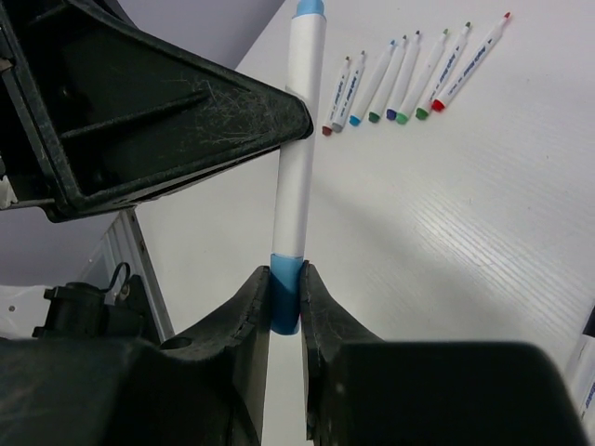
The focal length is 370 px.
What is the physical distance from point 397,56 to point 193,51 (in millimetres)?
386

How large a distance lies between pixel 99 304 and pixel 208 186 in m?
0.23

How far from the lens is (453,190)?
0.33 m

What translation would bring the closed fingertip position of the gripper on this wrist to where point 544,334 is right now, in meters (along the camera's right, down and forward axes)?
(0.176, 0.057, 0.104)

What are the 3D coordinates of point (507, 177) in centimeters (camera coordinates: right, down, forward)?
(17.3, -4.0, 30.4)

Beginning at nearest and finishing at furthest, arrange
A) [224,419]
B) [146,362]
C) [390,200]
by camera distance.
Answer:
[146,362]
[224,419]
[390,200]

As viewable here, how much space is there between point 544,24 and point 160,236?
58.3 cm

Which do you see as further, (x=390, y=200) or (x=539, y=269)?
(x=390, y=200)

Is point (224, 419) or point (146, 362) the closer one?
point (146, 362)

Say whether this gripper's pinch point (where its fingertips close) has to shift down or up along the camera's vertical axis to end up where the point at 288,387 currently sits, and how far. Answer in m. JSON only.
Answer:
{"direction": "down", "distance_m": 0.145}

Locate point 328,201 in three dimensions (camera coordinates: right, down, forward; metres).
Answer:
(0.033, -0.028, 0.416)

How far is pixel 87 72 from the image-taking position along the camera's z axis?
0.410ft

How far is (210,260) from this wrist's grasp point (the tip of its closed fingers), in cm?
38.8

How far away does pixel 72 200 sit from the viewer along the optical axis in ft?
0.39

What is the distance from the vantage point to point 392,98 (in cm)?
39.7

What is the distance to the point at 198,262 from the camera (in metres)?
0.53

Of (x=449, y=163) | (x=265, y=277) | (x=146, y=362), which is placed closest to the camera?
(x=146, y=362)

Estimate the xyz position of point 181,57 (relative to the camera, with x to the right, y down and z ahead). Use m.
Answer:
(-0.039, -0.056, 0.120)

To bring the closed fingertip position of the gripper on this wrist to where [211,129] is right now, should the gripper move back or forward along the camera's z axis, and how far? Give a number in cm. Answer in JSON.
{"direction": "back", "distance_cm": 2.3}

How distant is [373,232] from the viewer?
14.46 inches

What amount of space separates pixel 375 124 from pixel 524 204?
182 mm

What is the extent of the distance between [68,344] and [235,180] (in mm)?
515

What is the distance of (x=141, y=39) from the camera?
120 millimetres

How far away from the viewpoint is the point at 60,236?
28.74 inches

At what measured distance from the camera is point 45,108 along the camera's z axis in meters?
0.12

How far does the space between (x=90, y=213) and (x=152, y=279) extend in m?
0.50

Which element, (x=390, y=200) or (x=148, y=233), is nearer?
(x=390, y=200)
